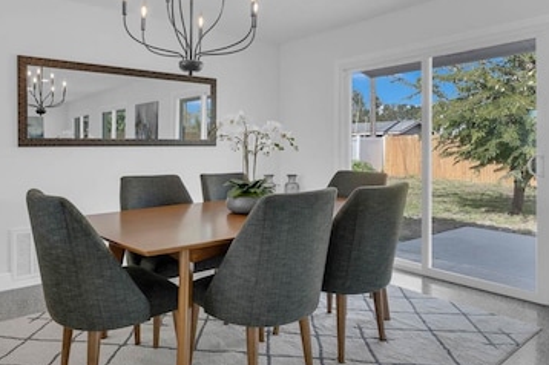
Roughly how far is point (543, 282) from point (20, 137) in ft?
13.0

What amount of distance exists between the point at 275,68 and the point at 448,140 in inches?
83.5

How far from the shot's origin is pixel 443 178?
395cm

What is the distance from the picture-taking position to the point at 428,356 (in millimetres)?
2506

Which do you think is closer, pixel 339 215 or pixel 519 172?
pixel 339 215

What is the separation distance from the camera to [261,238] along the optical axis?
5.78ft

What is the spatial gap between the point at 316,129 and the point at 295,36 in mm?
1036

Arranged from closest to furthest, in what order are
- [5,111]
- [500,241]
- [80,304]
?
[80,304] → [5,111] → [500,241]

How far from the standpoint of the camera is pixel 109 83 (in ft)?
12.2

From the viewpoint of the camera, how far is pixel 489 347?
8.68ft

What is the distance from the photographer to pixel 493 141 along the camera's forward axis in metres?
3.66

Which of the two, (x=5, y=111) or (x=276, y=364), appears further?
(x=5, y=111)

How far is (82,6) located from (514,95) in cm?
350

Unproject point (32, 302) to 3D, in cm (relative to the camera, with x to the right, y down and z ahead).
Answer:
(-170, 84, 305)

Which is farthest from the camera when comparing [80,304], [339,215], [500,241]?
[500,241]

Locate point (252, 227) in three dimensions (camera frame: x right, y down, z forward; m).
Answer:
(-0.09, 0.17, 1.75)

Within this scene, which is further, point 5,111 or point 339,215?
point 5,111

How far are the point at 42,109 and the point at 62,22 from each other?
750 mm

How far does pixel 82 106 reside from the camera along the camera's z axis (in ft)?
11.7

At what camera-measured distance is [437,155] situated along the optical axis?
396cm

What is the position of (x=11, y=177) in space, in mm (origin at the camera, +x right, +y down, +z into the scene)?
(-2036, -42, 3262)

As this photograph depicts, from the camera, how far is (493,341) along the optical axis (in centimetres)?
273

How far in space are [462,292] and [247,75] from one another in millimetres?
2866
